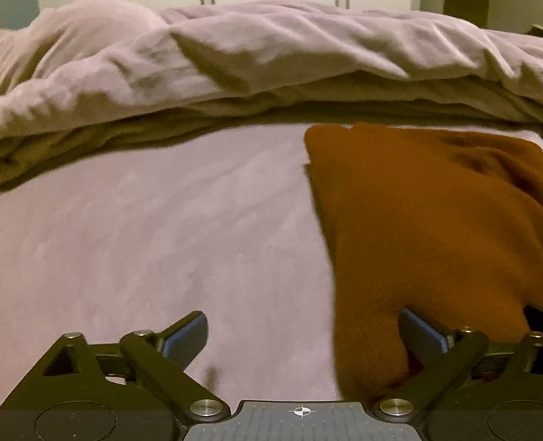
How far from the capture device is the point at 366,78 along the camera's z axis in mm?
396

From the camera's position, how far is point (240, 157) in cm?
36.9

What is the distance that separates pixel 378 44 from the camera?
0.37 metres

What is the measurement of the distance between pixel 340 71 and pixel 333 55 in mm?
27

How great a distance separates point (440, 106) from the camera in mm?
403

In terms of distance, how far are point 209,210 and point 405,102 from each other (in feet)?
1.05

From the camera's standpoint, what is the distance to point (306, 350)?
0.18 m

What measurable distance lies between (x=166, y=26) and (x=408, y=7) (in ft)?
6.35

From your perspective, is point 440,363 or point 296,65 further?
point 296,65

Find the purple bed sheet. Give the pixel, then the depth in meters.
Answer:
[128,254], 0.260 meters

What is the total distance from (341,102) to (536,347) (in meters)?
0.43

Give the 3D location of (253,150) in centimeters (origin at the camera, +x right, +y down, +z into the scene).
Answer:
(-2.3, -8.5, 38.0)

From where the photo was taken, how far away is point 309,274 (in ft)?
0.74

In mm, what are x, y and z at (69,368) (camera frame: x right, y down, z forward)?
(-64, 44, 77)

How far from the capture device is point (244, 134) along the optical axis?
416mm

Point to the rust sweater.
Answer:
(429, 228)

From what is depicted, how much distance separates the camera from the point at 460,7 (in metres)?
2.48

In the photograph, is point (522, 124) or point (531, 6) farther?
point (531, 6)

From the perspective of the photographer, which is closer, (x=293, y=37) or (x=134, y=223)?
(x=134, y=223)
